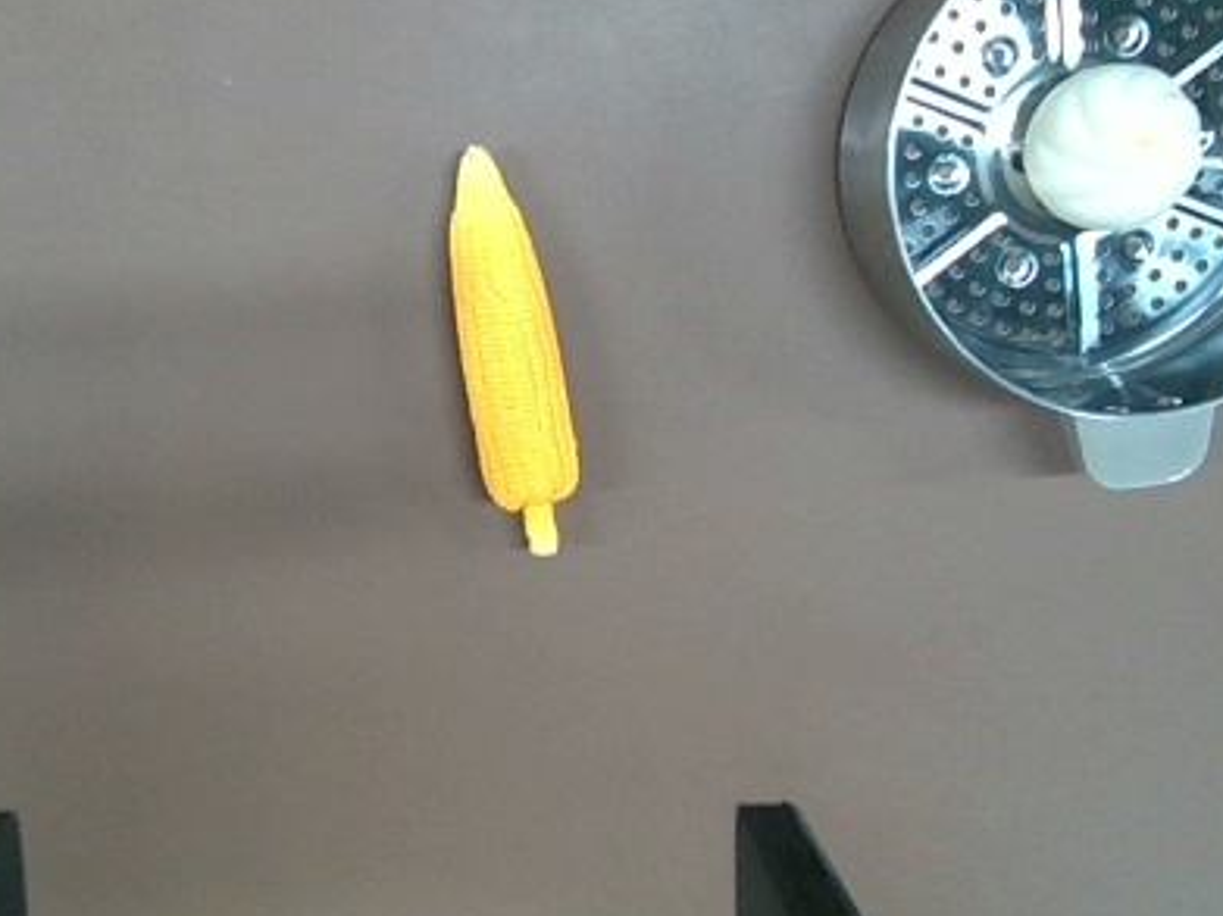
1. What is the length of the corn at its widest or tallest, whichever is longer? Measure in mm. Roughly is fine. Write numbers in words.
two hundred eight millimetres
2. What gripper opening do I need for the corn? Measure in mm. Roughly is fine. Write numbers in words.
fifty-one millimetres
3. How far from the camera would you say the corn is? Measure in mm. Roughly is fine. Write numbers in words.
five hundred ninety millimetres
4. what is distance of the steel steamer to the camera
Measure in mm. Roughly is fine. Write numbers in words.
five hundred fifty-four millimetres
